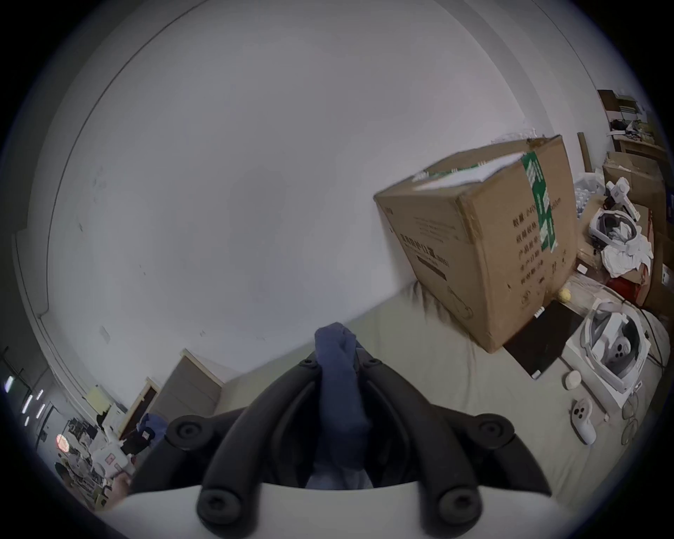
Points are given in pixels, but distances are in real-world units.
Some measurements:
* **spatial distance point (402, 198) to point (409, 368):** 55.8 centimeters
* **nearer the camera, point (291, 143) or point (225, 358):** point (291, 143)
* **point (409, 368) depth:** 59.9 centimeters
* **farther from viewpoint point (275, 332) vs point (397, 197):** point (275, 332)
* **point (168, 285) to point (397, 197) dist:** 128.3 centimeters
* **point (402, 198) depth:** 56.8 centimeters
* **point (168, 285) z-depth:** 91.1 centimeters
